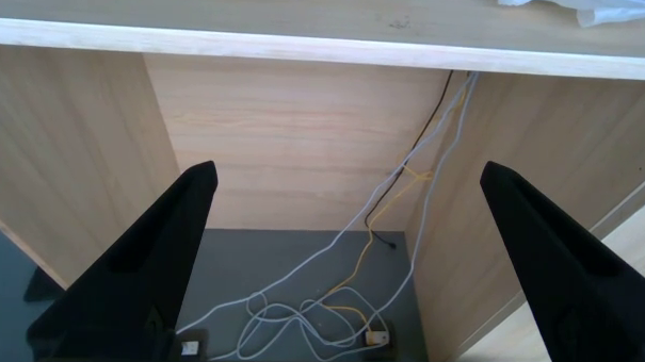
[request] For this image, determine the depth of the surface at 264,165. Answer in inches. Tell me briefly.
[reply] Around 42.4 inches.
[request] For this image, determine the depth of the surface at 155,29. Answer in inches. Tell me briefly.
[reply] Around 10.7 inches.
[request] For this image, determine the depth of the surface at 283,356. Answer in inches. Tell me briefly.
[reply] Around 42.1 inches.
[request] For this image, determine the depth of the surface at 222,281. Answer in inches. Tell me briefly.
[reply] Around 46.9 inches.
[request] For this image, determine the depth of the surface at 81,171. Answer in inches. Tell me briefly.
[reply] Around 23.6 inches.
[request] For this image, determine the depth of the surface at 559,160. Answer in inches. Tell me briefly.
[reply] Around 23.1 inches.
